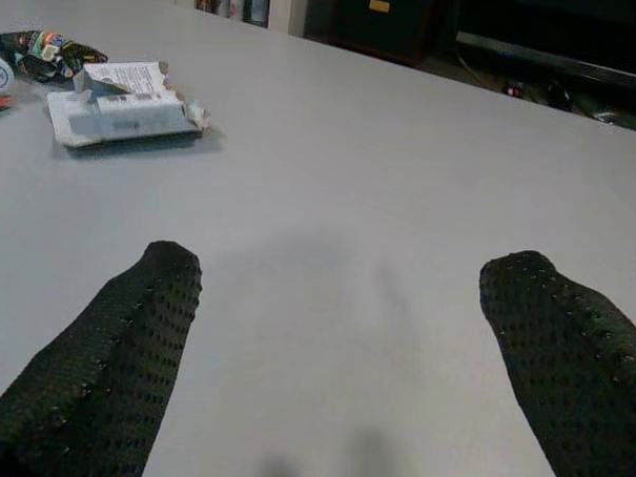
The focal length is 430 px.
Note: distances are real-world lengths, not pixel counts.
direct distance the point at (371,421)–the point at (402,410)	0.015 m
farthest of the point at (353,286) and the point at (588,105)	the point at (588,105)
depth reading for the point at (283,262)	0.238 m
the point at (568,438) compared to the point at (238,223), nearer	the point at (568,438)
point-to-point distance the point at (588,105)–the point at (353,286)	1.011 m
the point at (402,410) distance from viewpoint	0.178 m
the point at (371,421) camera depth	0.172 m
